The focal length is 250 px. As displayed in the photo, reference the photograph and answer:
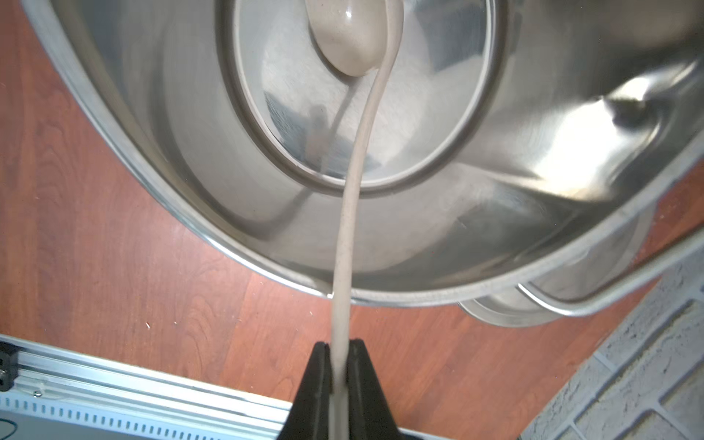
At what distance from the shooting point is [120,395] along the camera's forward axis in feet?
1.149

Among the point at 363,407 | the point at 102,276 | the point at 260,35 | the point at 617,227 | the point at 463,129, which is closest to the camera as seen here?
the point at 363,407

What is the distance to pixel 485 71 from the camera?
0.230m

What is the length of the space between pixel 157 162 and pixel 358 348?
95 mm

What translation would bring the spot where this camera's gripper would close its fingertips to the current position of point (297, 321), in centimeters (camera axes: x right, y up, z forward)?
(-6.1, -7.8, 23.2)

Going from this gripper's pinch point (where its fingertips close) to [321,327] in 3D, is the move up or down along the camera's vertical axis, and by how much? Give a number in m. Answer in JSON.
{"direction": "down", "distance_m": 0.087}

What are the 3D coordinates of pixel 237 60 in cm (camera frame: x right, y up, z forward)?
(-9.3, 12.9, 21.7)

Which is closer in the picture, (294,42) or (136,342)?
(294,42)

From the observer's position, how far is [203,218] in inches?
3.71

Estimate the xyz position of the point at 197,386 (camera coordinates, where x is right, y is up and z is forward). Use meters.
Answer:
(-0.211, -0.227, 0.356)

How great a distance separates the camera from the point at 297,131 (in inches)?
9.42

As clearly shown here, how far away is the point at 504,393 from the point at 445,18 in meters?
0.504

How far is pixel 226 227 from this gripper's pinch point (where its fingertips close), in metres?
0.068

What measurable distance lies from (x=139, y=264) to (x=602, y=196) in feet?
1.320

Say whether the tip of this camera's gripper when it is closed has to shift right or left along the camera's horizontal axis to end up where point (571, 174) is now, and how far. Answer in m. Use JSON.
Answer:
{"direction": "right", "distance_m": 0.127}

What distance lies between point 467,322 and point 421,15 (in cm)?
34.6

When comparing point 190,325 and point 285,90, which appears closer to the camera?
point 285,90

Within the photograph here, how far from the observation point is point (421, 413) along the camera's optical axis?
40.7 centimetres

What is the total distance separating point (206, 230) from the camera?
0.094 metres

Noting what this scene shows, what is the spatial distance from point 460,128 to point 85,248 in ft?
1.381

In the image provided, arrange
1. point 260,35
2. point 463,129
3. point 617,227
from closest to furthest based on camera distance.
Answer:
1. point 617,227
2. point 260,35
3. point 463,129

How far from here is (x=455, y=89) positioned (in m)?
0.236

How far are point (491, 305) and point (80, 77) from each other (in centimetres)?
40.8

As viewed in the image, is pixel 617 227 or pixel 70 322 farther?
pixel 70 322

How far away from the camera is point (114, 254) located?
10.99 inches

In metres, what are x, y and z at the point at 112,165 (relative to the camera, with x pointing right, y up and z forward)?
(-0.230, 0.049, 0.246)

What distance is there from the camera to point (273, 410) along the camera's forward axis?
380 millimetres
